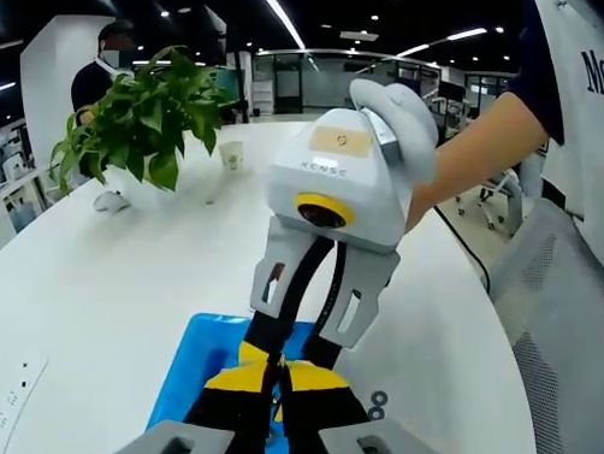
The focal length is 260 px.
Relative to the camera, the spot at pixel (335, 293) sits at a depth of 148 mm.
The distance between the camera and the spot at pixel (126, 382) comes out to 174 mm.
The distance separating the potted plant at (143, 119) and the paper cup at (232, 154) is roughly 328 mm.
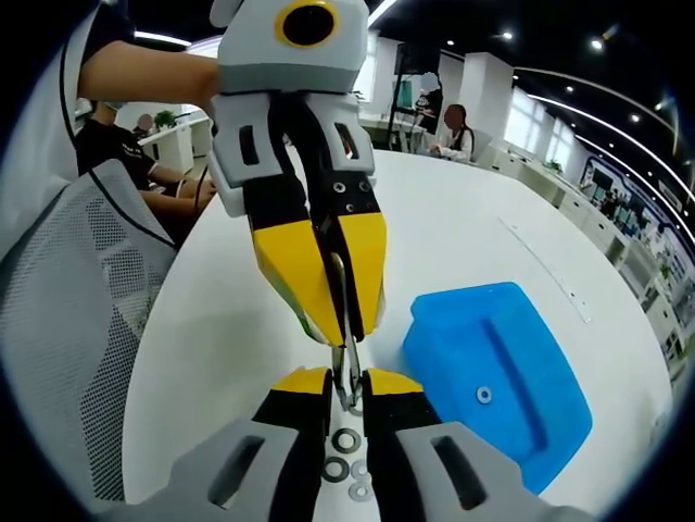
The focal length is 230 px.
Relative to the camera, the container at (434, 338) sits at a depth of 131 mm.
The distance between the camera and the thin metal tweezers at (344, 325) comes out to 85 mm.
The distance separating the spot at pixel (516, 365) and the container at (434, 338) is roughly 119 mm.
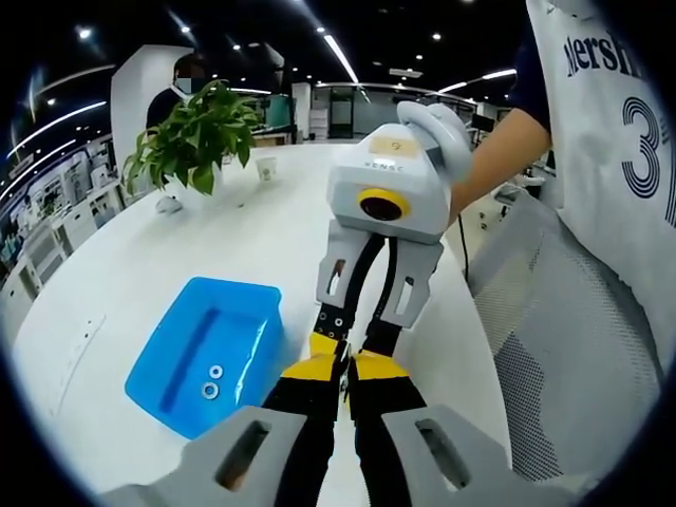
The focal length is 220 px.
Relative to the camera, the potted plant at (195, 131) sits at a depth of 335 mm.
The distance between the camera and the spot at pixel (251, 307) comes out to 234 mm.
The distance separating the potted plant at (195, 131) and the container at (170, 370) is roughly 433 mm.
